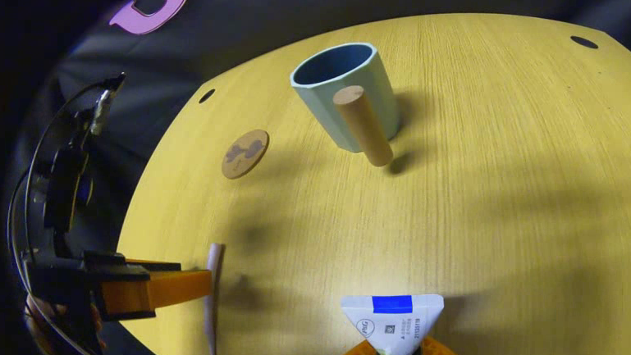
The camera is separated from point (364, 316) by 111 mm.
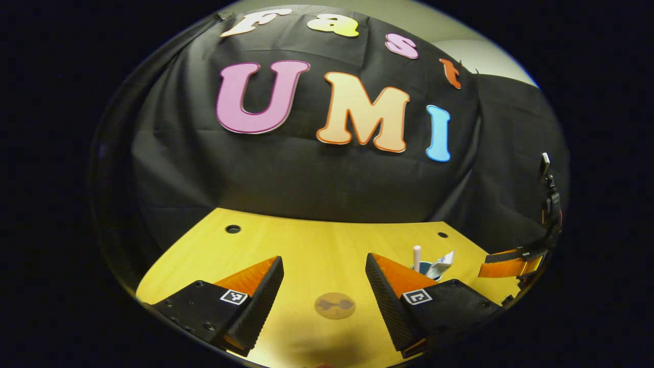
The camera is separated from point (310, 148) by 527 mm.
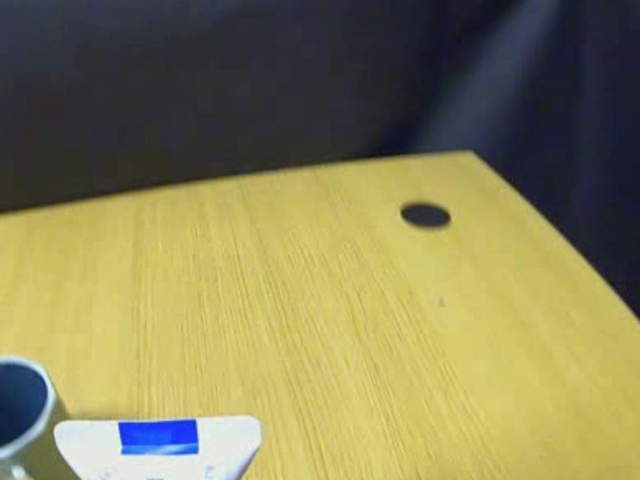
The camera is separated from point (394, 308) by 455 mm.
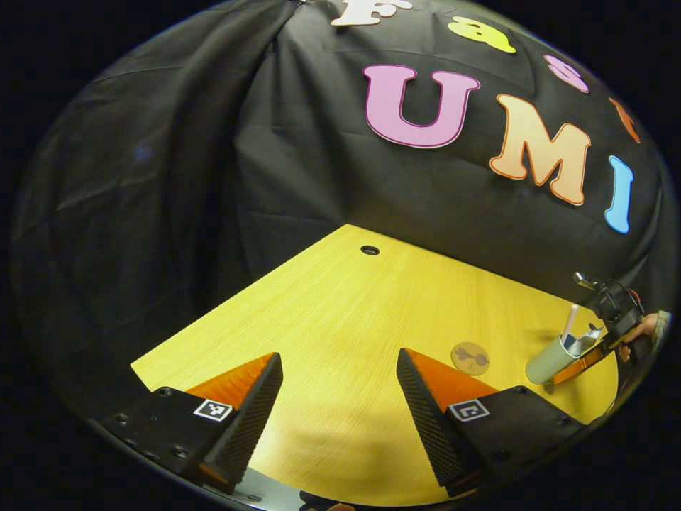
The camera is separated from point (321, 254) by 597 mm.
